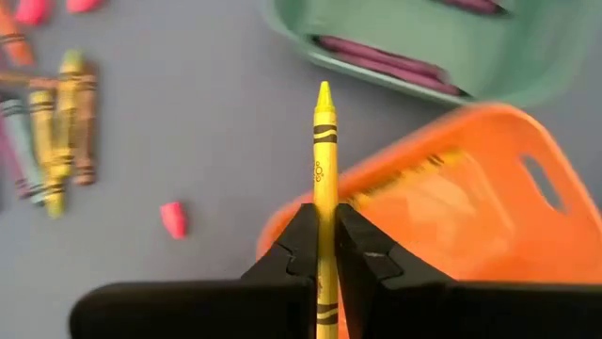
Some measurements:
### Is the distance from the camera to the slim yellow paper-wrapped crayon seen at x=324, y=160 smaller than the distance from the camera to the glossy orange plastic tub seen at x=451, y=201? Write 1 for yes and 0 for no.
1

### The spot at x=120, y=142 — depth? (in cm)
22.4

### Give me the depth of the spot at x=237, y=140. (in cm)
21.7

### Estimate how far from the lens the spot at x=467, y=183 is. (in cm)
20.2

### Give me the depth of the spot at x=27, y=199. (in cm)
23.0

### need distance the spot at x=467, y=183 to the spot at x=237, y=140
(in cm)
15.9

